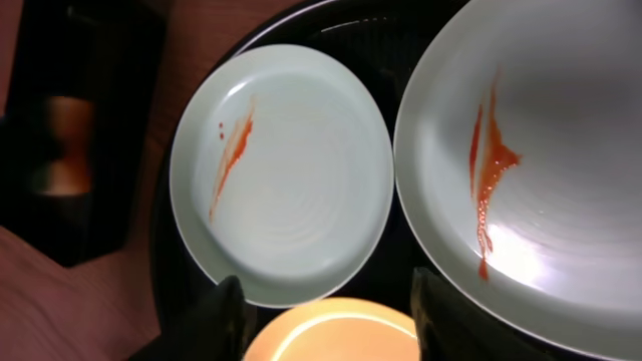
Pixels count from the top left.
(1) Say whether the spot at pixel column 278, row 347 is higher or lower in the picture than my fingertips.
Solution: lower
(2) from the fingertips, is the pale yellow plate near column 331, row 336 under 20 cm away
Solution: yes
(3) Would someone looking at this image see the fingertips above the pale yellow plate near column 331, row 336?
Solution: yes
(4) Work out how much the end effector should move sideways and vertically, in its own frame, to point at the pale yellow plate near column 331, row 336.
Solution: 0.9 cm to the right, then 12.0 cm down
